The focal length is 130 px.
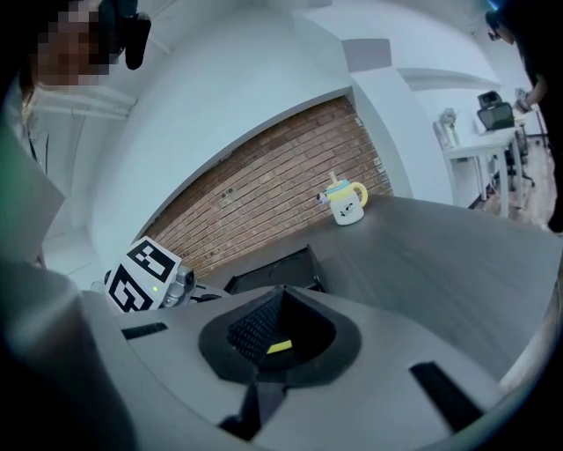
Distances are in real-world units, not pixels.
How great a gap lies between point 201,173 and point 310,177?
783mm

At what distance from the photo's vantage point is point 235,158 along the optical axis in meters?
0.852

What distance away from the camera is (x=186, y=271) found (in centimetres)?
14.5

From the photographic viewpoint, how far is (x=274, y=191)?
0.880m

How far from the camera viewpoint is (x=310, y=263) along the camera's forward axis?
249mm

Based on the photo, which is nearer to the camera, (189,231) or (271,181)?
(271,181)

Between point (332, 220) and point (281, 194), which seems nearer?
point (332, 220)

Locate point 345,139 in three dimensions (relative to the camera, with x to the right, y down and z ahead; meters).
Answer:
(0.413, -0.551, 0.743)

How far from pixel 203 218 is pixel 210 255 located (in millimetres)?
331

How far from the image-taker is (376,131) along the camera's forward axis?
622 millimetres

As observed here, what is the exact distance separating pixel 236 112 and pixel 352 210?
2.836ft

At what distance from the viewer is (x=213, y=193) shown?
0.931 m

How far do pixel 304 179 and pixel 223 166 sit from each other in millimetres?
586

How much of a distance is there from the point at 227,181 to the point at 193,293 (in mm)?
892

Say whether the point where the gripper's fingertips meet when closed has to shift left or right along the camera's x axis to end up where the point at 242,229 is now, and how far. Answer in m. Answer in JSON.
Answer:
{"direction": "left", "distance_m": 0.296}

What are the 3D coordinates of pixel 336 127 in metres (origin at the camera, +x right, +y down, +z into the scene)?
(0.356, -0.634, 0.730)

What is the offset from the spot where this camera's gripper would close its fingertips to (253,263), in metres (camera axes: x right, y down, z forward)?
(-0.133, 0.144, 0.513)

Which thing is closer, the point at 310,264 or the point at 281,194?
the point at 310,264

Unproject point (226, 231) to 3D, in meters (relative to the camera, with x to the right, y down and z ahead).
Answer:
(-0.439, 0.063, 0.990)

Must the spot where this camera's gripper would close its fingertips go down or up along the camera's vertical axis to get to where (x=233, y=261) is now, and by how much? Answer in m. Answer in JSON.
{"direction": "down", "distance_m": 0.200}

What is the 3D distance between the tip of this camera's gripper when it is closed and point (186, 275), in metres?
0.122

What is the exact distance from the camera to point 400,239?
0.257m

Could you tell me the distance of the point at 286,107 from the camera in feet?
2.053

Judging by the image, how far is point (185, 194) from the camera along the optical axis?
0.960m

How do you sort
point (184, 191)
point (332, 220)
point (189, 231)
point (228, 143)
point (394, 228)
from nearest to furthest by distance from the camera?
point (394, 228) < point (332, 220) < point (228, 143) < point (184, 191) < point (189, 231)

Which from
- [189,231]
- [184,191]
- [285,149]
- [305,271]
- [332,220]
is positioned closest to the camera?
[305,271]

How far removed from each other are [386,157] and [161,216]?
1935 millimetres
